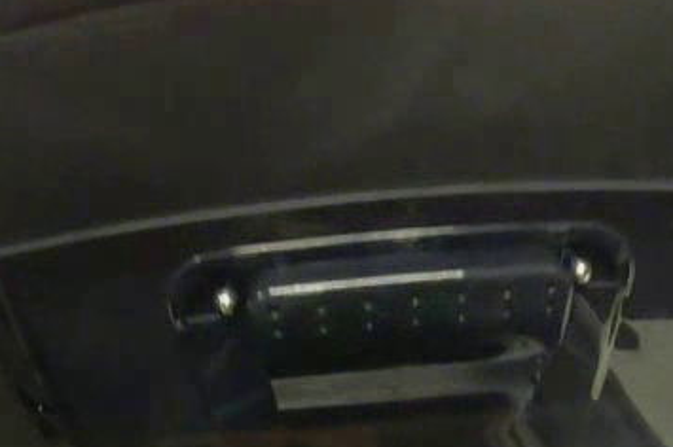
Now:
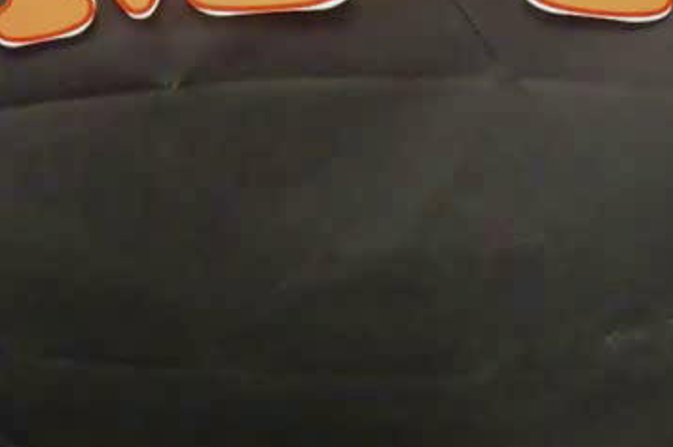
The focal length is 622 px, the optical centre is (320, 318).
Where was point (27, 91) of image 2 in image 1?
[62, 7]
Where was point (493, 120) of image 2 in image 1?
[478, 7]
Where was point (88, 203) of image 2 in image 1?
[121, 102]
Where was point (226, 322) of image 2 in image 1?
[254, 200]
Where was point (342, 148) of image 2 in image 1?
[349, 36]
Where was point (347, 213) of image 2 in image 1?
[357, 92]
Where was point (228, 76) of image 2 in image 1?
out of view
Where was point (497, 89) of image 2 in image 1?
out of view
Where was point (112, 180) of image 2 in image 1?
[144, 79]
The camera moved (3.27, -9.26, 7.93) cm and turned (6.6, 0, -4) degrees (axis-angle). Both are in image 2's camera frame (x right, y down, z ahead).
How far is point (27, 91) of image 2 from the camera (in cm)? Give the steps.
Same point in image 1: (62, 7)
Lens distortion: too large to triangulate
Depth by eye ≈ 57.4 cm
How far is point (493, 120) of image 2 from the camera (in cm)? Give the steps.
Same point in image 1: (478, 7)
Lens distortion: too large to triangulate
Depth by eye ≈ 55.4 cm
